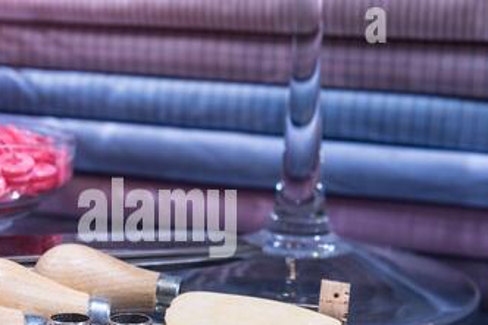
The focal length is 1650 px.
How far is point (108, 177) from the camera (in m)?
0.90
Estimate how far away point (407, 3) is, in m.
0.79
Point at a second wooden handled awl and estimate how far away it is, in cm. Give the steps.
Location: (144, 283)
Edge pixels: (36, 268), (347, 306)
Apparent size = sqrt((347 - 36)**2 + (306 - 268)**2) = 313 px
Actual size ~ 12.1 cm
Distance from the camera = focal length * actual size / apparent size = 1650 * 12.1 / 313 = 63.8 cm
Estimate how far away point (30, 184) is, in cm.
74.8
